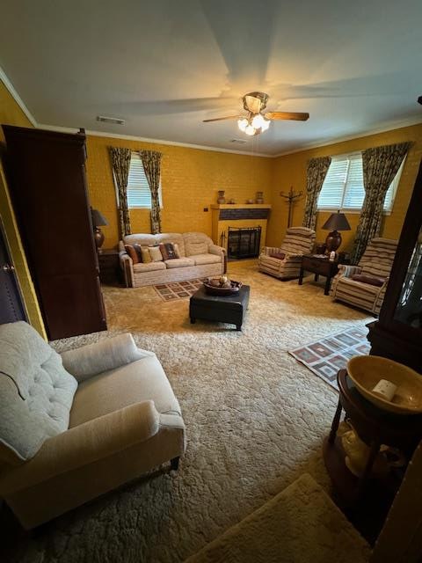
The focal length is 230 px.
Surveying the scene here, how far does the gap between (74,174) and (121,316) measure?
6.09 feet

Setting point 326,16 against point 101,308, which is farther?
point 101,308

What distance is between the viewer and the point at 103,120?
3.68 metres

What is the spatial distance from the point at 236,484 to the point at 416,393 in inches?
43.0

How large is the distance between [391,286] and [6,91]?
402 centimetres

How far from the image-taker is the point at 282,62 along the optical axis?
209 centimetres

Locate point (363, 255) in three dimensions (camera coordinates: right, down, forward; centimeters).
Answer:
(273, -46, 408)

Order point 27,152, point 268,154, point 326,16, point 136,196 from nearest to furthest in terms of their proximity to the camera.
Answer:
point 326,16, point 27,152, point 136,196, point 268,154

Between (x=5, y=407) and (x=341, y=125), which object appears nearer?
(x=5, y=407)

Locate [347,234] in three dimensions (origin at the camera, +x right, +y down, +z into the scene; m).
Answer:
(2.81, -0.97, 4.69)

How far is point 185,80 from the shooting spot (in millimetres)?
2441

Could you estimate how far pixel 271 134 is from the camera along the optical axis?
14.3ft

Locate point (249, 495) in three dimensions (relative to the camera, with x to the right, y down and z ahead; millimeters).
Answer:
(217, 1215, 1295)

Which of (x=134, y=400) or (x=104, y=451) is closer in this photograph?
(x=104, y=451)

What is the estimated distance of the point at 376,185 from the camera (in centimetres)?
403

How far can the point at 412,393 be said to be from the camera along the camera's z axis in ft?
3.67

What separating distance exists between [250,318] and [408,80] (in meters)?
3.15

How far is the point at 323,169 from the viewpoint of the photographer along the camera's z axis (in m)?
4.93

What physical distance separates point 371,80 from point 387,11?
1.07m

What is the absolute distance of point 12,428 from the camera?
89 centimetres

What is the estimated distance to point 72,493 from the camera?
1.06 meters

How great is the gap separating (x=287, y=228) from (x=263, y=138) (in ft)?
7.13

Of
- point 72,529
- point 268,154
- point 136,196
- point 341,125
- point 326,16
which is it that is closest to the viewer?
point 72,529
